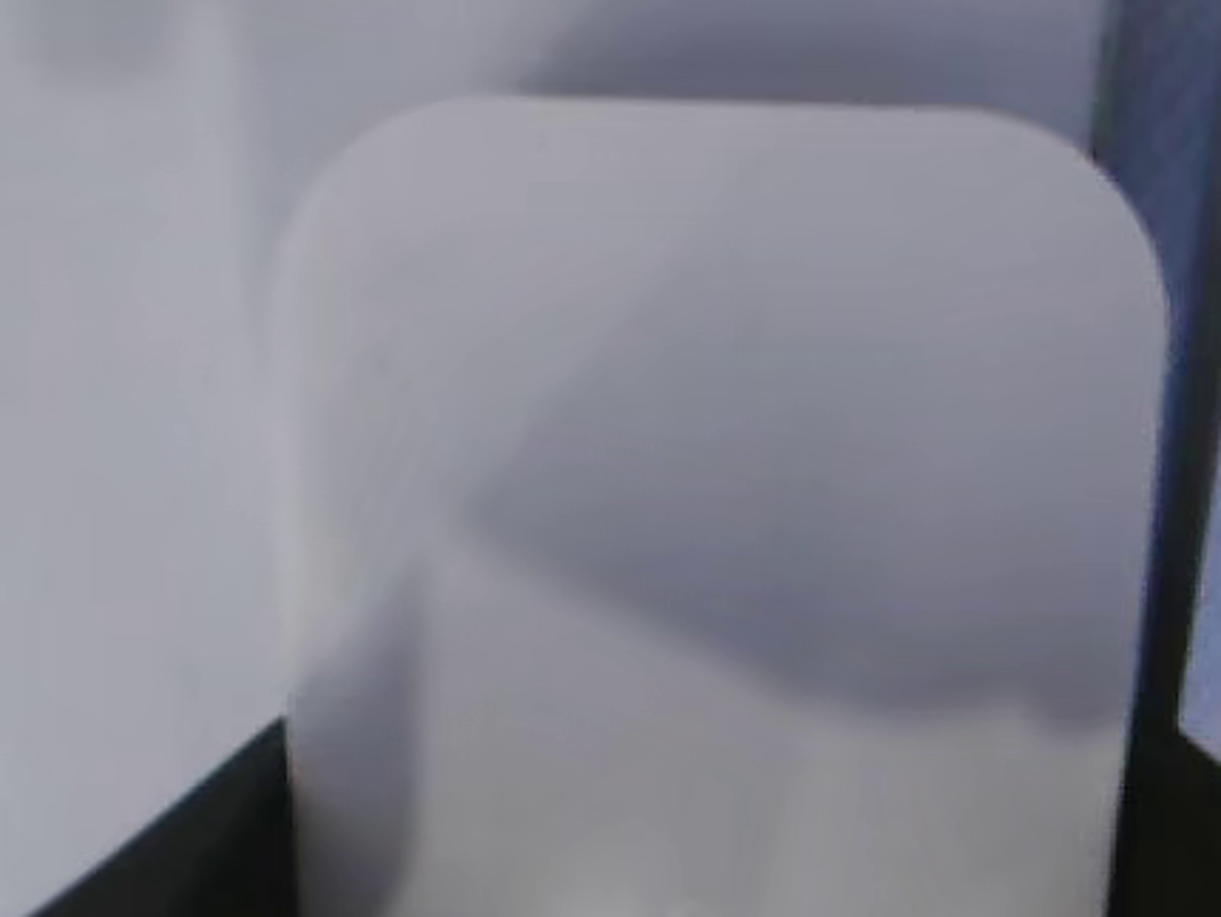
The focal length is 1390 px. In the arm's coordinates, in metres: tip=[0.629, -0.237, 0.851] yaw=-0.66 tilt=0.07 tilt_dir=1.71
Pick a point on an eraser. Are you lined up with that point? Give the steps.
Eraser: pixel (711, 526)
Where the gripper would land: (703, 797)
Offset right in the image ≈ 0.001 m
Offset up in the image ≈ 0.031 m
Image right, in the arm's axes = (cos(yaw), sin(yaw)) = (cos(-0.66), sin(-0.66)) = (0.790, -0.613)
Image up, in the arm's axes = (-sin(yaw), cos(yaw)) = (0.613, 0.790)
Move = offset right × image right + offset up × image up = 0.001 × (0.790, -0.613) + 0.031 × (0.613, 0.790) = (0.020, 0.024) m
Target = tip + move = (0.629, -0.237) + (0.020, 0.024) = (0.649, -0.213) m
Length of the move = √(0.020² + 0.024²) = 0.031 m
Lined up (within 0.02 m)? 0.031 ≥ 0.02, so no
